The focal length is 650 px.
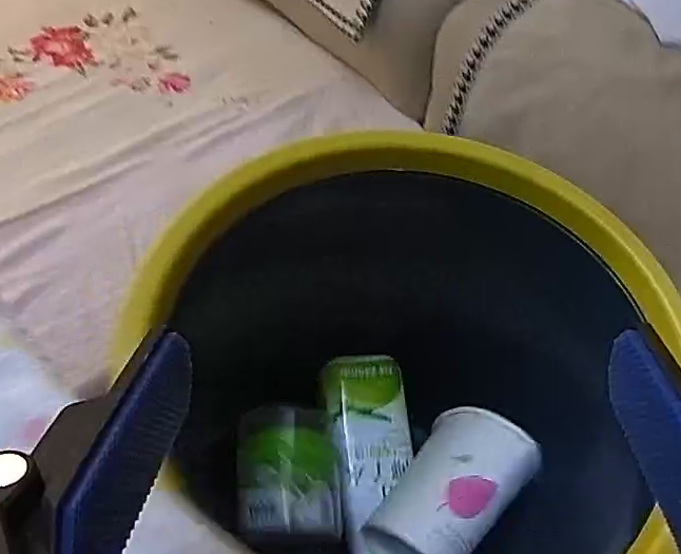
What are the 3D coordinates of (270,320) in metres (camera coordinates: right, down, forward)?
(-0.036, 0.023, 0.336)

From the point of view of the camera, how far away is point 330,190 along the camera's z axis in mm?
295

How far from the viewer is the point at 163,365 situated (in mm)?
103

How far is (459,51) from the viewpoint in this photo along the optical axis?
32.18 inches

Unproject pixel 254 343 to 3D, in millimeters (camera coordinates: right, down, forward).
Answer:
(-45, 35, 338)

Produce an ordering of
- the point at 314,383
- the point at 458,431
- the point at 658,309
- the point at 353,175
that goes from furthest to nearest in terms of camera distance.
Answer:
the point at 314,383
the point at 458,431
the point at 353,175
the point at 658,309

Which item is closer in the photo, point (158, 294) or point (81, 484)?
point (81, 484)

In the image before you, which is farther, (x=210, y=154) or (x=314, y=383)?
(x=210, y=154)

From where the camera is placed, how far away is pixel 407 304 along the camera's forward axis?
36.8 centimetres

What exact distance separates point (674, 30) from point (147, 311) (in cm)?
78.5

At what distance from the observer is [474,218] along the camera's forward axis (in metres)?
0.314

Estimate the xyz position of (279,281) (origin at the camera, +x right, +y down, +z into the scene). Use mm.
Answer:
(-30, 2, 318)

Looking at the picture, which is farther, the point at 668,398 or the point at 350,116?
the point at 350,116

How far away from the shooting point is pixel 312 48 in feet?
3.559

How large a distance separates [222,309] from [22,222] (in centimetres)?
64.7

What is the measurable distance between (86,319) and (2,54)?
58.6 centimetres

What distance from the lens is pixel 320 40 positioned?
3.458 ft

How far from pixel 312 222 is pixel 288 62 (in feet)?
2.704

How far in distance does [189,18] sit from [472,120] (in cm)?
59.8

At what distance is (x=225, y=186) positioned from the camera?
0.265 metres

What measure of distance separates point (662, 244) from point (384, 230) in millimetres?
515

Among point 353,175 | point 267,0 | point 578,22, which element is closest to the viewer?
point 353,175

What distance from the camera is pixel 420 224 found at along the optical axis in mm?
321
